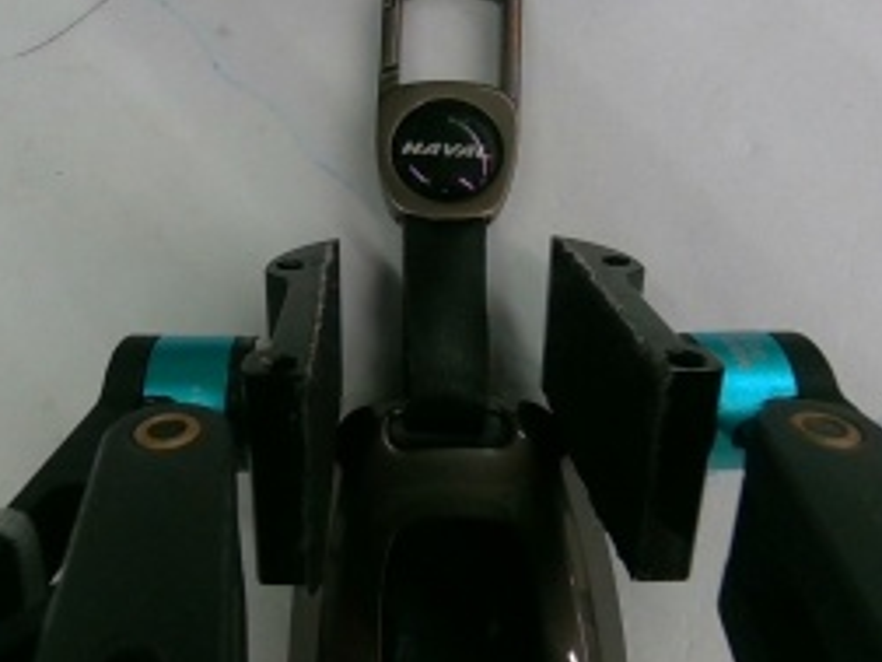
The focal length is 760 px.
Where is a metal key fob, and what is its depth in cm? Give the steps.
Location: (446, 120)
Edge pixels: (379, 89), (516, 89)
Apparent size = 516 − 379 = 137 px
Physical size ≈ 2.0 cm
Distance = focal length × physical size / apparent size = 760 × 2.0 / 137 = 11.1 cm
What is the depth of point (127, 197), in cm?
11.5
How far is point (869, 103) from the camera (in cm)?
11.4
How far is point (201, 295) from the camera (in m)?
0.112
